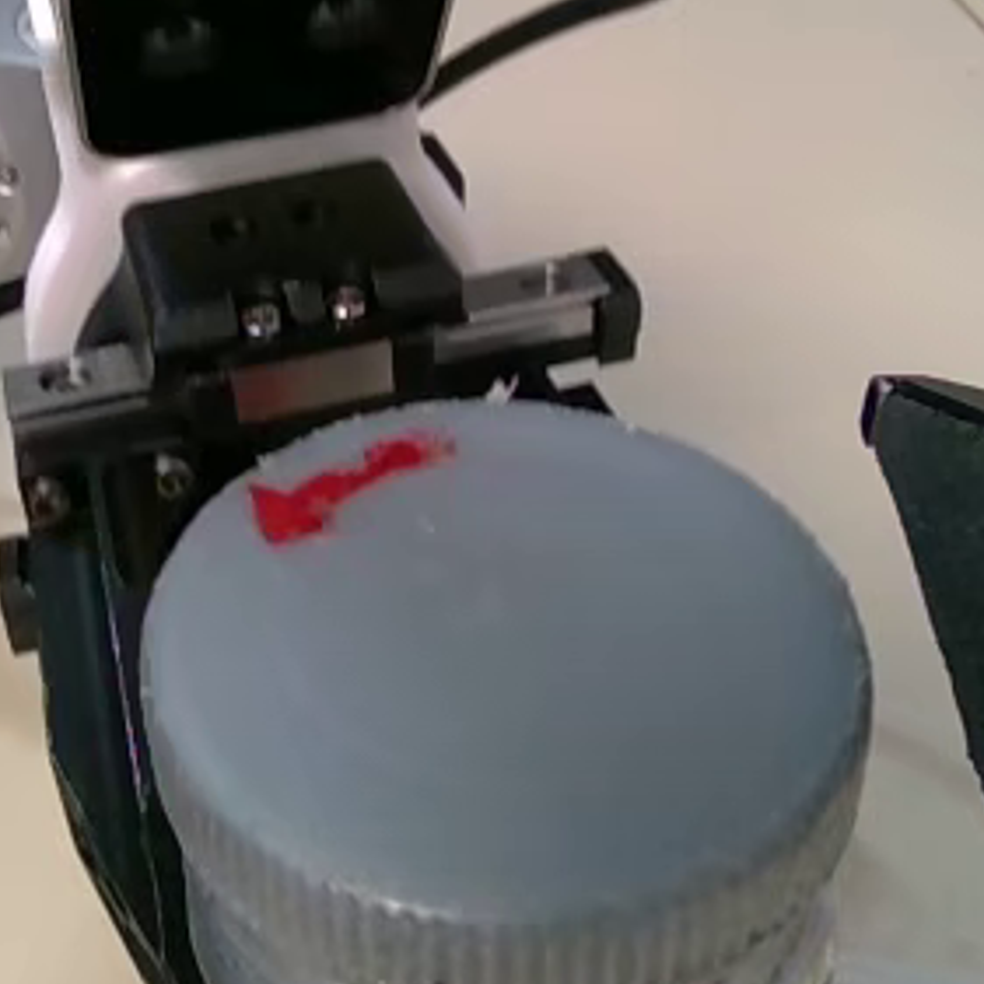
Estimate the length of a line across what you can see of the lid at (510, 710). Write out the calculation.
Physical span ≈ 4.8 cm
Endpoints: (145, 710), (866, 710)
Span in pixels = 866 − 145 = 721 px
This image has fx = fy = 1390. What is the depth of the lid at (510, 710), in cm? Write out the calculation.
Distance from the camera = focal length × physical span / span in pixels = 1390 × 4.8 / 721 = 9.3 cm
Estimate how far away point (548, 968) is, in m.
0.08
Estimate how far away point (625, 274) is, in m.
0.17
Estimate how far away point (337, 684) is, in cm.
9.0
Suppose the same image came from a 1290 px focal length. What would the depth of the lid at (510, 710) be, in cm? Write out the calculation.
Distance from the camera = focal length × physical span / span in pixels = 1290 × 4.8 / 721 = 8.6 cm
